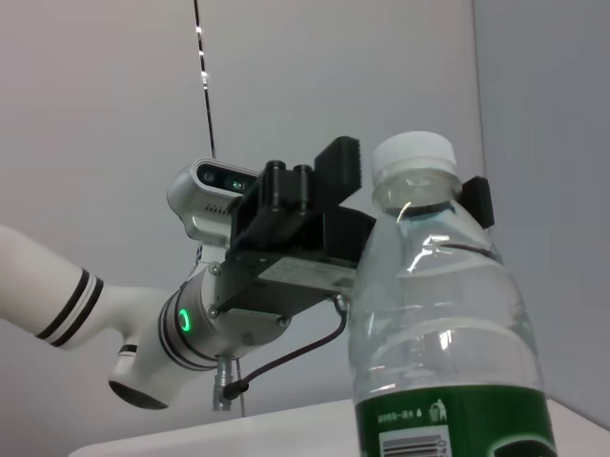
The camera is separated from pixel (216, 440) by 69.9 cm.
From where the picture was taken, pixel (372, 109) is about 79.1 cm away.
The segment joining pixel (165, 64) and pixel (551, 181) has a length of 49.2 cm.
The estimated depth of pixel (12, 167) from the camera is 70.1 cm.
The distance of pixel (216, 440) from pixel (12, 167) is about 41.0 cm.
